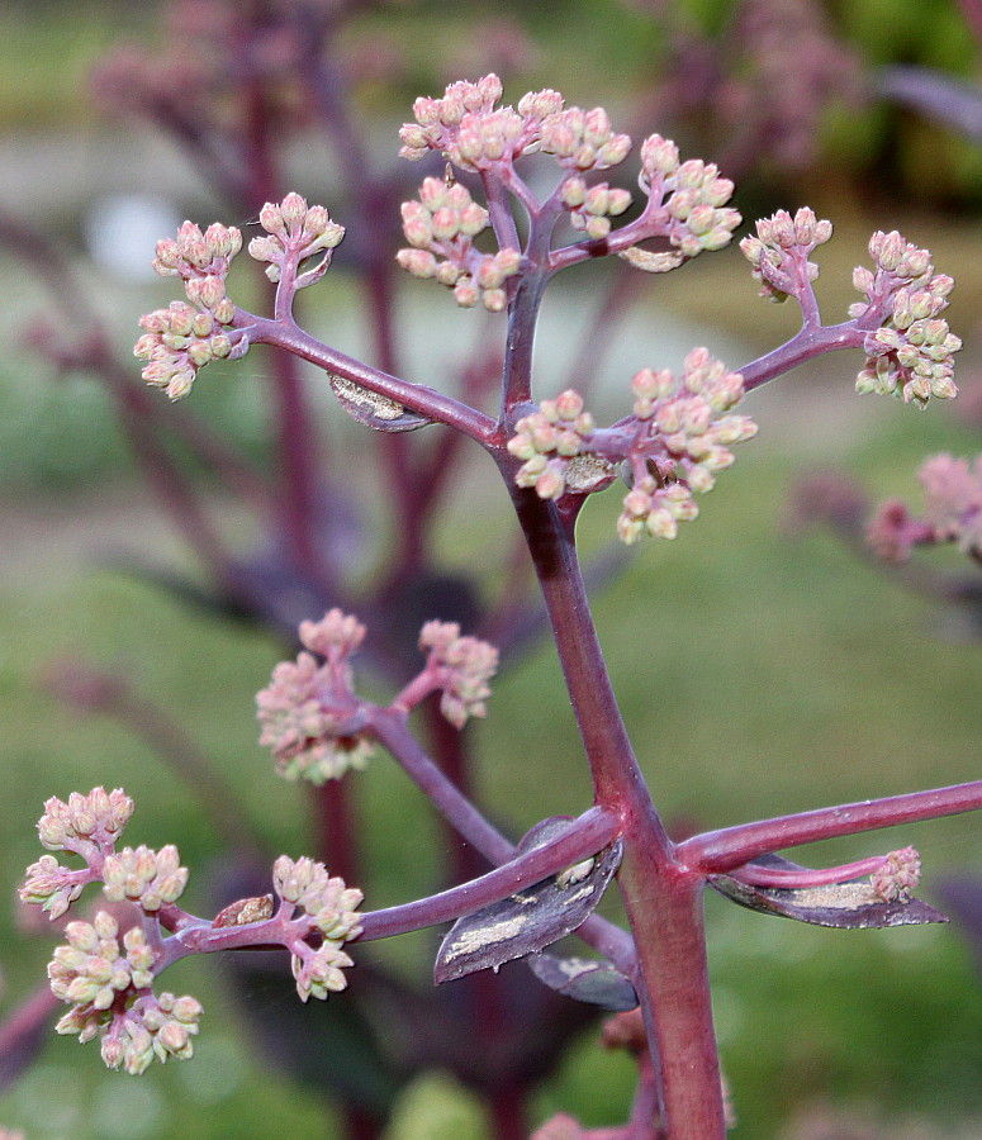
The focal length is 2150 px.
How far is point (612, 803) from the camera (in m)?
0.256
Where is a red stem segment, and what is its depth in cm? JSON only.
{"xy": [496, 879], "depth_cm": 25.2}
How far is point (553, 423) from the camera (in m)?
0.231
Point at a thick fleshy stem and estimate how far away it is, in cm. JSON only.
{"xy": [479, 825], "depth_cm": 29.0}
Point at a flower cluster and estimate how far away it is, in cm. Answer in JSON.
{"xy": [643, 440], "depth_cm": 23.7}
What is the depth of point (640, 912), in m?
0.257
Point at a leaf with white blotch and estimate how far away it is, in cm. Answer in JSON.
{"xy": [825, 901], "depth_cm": 26.2}
